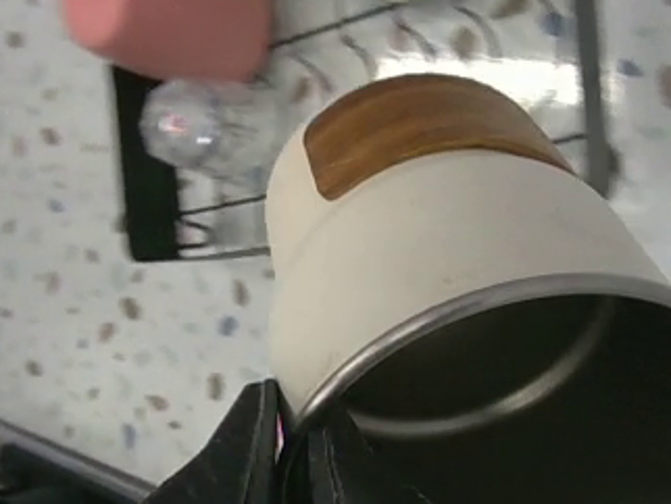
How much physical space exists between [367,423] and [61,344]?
0.539 m

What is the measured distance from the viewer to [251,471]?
97 millimetres

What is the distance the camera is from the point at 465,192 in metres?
0.133

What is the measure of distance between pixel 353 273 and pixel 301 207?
0.110 feet

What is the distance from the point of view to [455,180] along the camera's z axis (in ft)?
0.450

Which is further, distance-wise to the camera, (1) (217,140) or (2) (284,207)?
(1) (217,140)

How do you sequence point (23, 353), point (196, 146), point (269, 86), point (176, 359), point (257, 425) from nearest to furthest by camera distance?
point (257, 425) < point (196, 146) < point (269, 86) < point (176, 359) < point (23, 353)

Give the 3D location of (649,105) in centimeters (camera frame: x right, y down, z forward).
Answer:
(15.1, -7.1, 40.7)

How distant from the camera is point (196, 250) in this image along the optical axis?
0.573 meters

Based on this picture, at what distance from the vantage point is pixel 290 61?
1.713 ft

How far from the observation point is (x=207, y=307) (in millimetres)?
570

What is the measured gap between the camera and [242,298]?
0.552 metres

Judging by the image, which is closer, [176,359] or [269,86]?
[269,86]

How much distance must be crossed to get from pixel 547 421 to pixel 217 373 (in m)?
0.418

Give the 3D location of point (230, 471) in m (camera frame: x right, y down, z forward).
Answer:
(-0.013, 0.026, 0.096)

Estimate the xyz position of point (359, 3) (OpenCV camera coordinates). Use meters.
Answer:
(0.014, -0.146, 0.493)

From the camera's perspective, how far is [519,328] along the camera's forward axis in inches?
6.86

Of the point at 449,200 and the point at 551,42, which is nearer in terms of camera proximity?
the point at 449,200

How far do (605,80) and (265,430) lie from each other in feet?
1.158

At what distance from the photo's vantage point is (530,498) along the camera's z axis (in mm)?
163

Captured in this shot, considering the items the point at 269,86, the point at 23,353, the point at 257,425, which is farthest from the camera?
the point at 23,353

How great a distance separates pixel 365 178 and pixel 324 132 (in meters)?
0.026
